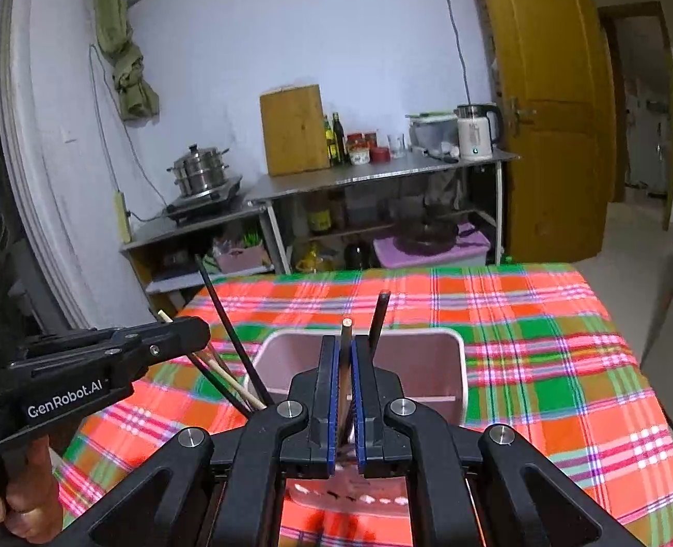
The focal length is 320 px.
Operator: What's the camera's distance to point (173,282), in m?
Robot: Roughly 1.405 metres.
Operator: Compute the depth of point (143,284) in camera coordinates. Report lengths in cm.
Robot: I'd say 138.2 centimetres.
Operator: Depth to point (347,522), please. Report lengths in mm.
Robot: That's 217 millimetres.
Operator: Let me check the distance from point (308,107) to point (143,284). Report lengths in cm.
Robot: They're about 120.5 centimetres apart.
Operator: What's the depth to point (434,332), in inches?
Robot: 8.7 inches.
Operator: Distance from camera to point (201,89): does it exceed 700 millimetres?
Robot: Yes.
